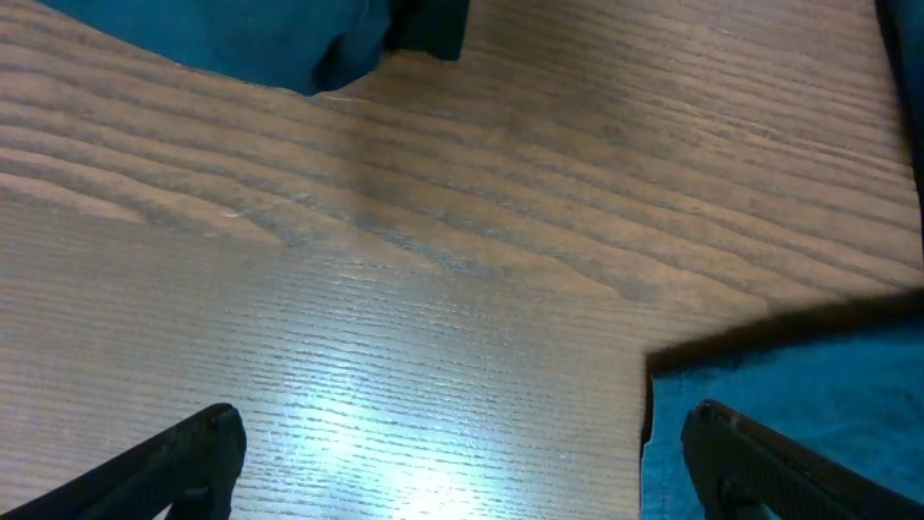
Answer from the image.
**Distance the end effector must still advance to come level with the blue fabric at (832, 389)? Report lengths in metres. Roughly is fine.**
Approx. 0.11 metres

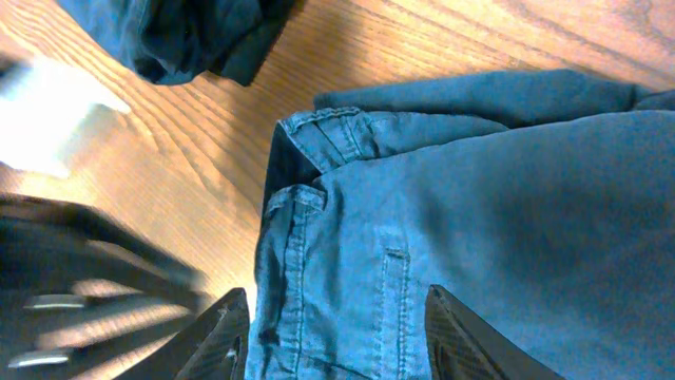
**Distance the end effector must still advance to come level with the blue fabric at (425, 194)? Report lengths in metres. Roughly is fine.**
Approx. 0.11 metres

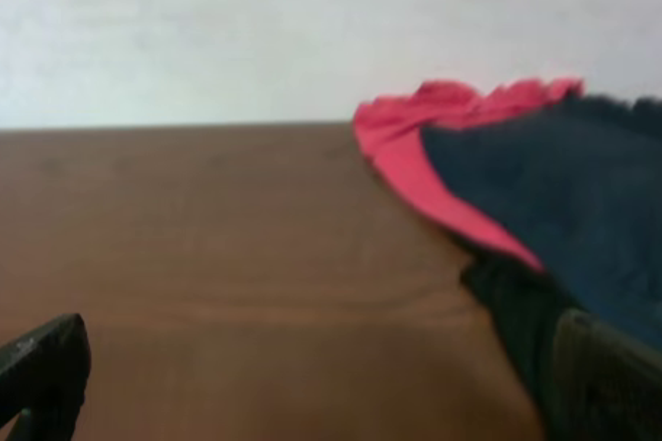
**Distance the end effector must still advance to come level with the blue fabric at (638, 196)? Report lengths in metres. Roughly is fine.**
Approx. 0.25 metres

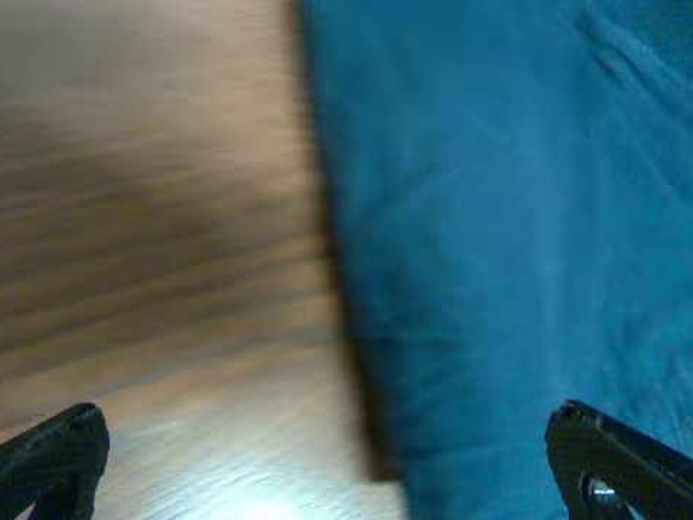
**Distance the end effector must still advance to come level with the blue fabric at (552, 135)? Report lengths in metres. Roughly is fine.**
Approx. 0.19 metres

